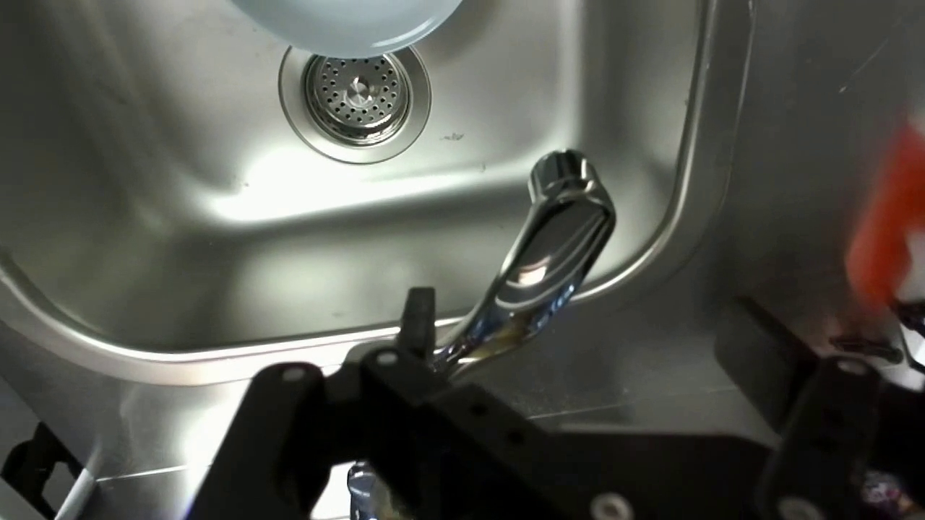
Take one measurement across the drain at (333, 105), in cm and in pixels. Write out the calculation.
True size ~ 12.3 cm
Opposite edges: (282, 105), (429, 105)
Size in the image = 429 - 282 = 147 px
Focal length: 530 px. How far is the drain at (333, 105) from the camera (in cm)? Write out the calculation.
Distance = focal length * true size / size in the image = 530 * 12.3 / 147 = 44.3 cm
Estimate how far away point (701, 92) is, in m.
0.299
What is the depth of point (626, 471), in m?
0.082
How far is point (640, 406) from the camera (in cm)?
48.7
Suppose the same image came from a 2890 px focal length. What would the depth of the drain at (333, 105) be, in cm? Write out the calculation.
Distance = focal length * true size / size in the image = 2890 * 12.3 / 147 = 241.8 cm
